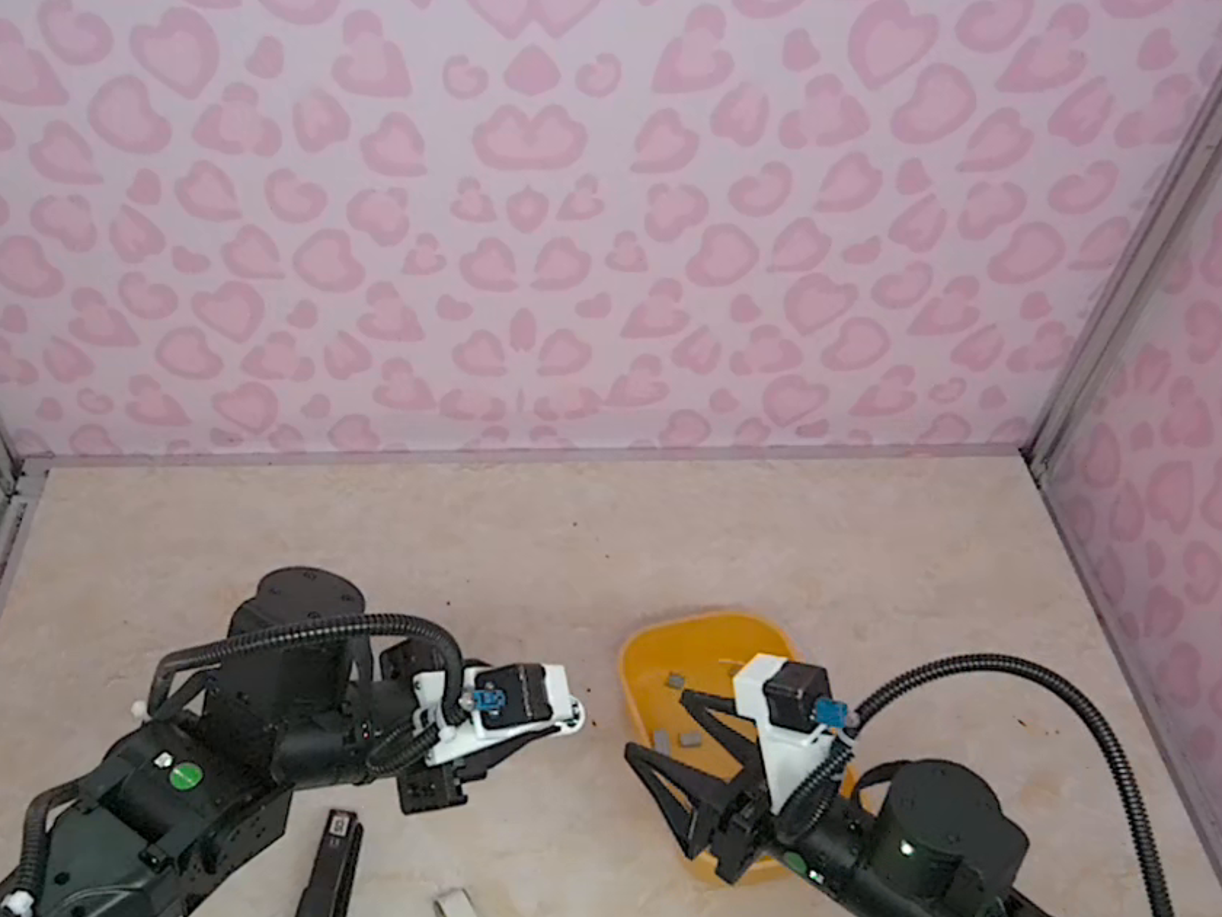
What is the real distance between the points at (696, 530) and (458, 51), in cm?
53.6
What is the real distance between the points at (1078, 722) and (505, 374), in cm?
72.2
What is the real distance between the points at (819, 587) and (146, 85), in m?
0.799
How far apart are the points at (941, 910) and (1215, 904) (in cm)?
49.9
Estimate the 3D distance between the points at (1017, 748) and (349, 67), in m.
0.859
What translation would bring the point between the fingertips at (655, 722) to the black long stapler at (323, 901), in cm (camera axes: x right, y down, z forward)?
-24.2, 16.3, 13.2
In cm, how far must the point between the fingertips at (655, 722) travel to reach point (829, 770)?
14.7
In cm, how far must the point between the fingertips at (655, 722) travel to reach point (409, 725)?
20.0
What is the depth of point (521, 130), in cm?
98.1
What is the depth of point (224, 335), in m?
1.145
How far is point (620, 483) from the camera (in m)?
1.214
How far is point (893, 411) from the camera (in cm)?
123.0
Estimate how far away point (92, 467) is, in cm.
124.1
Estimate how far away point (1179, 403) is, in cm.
105.3
